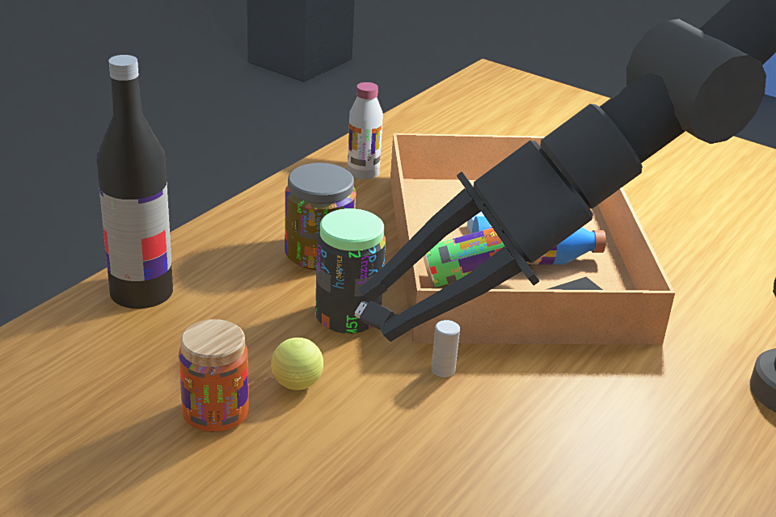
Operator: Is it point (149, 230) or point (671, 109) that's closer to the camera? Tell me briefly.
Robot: It looks like point (671, 109) is nearer.
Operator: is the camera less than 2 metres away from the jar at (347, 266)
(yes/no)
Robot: yes
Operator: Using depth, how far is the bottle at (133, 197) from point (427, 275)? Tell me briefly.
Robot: 0.39 metres
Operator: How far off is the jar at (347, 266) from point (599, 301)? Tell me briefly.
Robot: Approximately 0.29 metres.
